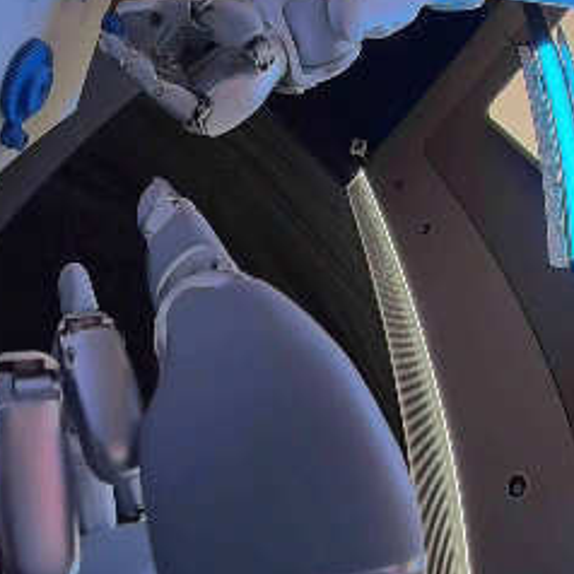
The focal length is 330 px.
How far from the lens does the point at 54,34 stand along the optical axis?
201mm

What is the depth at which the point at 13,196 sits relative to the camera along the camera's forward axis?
0.28 m

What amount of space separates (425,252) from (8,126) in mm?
2537

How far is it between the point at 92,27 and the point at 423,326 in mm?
2288

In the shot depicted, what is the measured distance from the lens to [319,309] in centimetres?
157.2

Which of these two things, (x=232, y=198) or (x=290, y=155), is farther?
(x=290, y=155)

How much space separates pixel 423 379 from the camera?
204.5 cm

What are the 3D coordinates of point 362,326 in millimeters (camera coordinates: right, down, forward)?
(462, 182, 1995)

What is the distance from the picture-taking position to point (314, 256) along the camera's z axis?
1.83m

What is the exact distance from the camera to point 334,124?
299.2cm

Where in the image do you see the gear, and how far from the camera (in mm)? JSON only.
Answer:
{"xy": [27, 80], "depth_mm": 178}

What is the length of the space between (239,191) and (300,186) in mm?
862

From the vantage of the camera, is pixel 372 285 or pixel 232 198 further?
pixel 372 285

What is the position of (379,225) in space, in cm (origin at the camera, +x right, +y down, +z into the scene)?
(81.8, -42.4, 287.3)

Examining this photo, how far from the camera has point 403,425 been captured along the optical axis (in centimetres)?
196.0

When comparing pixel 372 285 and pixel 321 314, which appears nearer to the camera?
pixel 321 314

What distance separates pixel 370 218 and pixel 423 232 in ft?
2.03

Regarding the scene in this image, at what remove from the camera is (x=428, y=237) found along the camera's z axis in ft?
7.96
